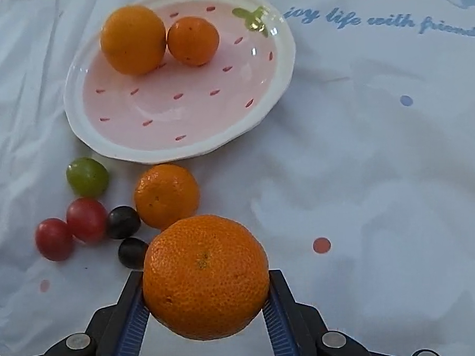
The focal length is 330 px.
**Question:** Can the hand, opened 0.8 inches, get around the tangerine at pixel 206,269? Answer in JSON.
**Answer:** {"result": false}

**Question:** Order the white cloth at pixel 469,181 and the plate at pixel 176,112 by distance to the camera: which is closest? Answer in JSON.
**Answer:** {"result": "white cloth"}

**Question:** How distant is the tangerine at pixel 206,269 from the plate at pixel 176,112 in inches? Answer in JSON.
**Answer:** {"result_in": 7.3}

